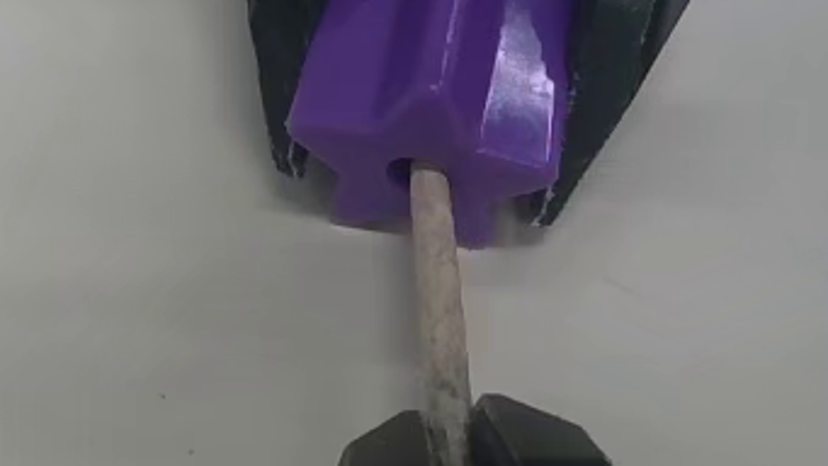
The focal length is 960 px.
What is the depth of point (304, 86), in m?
0.117
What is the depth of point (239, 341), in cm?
12.4
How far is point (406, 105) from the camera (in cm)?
10.9
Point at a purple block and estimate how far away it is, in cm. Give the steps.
Pixel: (430, 76)
Edges: (312, 43), (569, 92)
Span in pixels = √((569 - 312)² + (92 - 43)²) = 262 px
Real span ≈ 3.2 cm
Depth = focal length × real span / span in pixels = 960 × 3.2 / 262 = 11.7 cm
